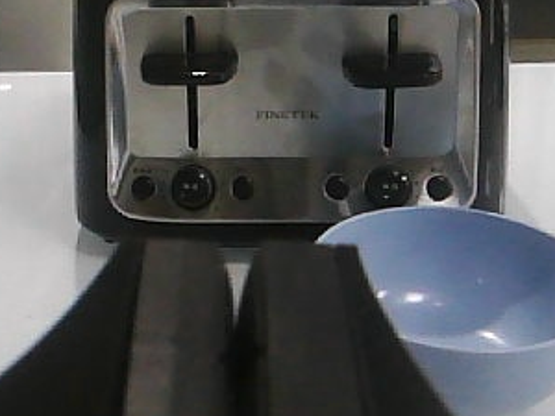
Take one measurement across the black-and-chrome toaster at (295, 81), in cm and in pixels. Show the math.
True size ≈ 25.0 cm
Edges: (74, 83), (507, 80)
Size in pixels = √((507 - 74)² + (83 - 80)²) = 433 px
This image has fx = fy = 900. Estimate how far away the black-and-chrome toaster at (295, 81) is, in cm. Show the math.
Depth = focal length · true size / size in pixels = 900 · 25.0 / 433 = 52.0 cm
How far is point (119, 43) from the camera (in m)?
0.52
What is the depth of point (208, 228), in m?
0.54
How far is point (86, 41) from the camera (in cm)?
52.4
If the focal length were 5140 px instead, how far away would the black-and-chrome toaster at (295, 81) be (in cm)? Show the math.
Depth = focal length · true size / size in pixels = 5140 · 25.0 / 433 = 296.8 cm
